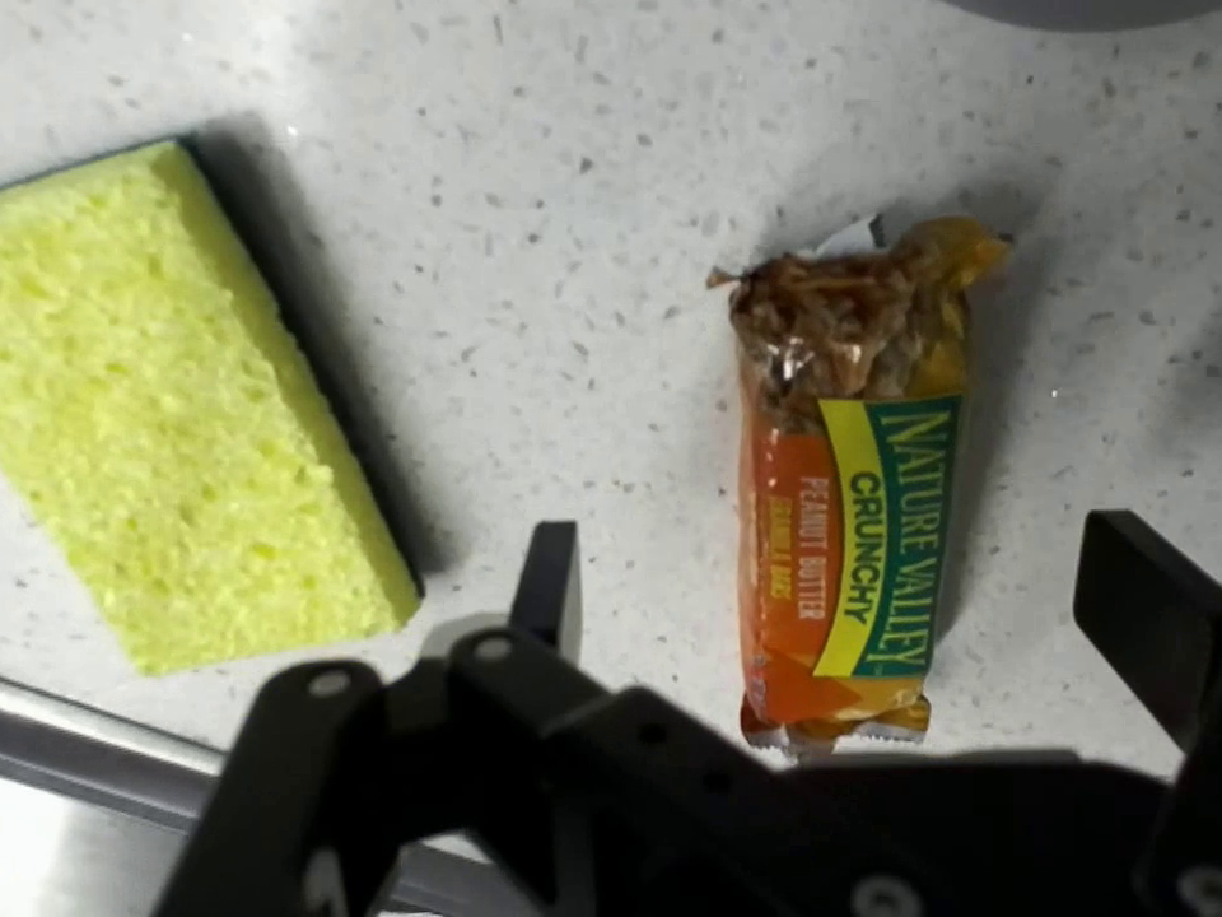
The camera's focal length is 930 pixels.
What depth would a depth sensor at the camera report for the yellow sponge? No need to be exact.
Estimated at 18 cm.

